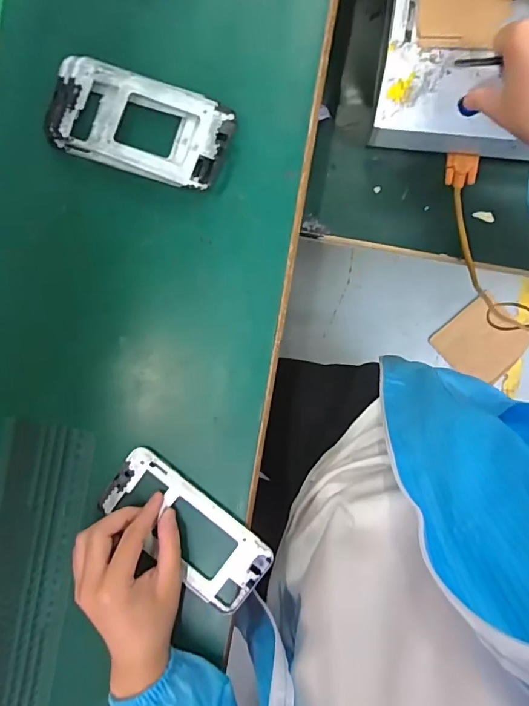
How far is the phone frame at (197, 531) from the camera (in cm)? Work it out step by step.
Endpoints: (116, 475), (254, 588)
Actual size ≈ 16.3 cm
Size in the image = √((254 − 116)² + (588 − 475)²) = 178 px
Focal length ≈ 440 px
Depth = focal length × actual size / size in the image = 440 × 16.3 / 178 = 40.3 cm
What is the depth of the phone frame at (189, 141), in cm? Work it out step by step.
Endpoints: (52, 96), (222, 153)
Actual size ≈ 16.2 cm
Size in the image = √((222 − 52)² + (153 − 96)²) = 179 px
Depth = focal length × actual size / size in the image = 440 × 16.2 / 179 = 39.8 cm
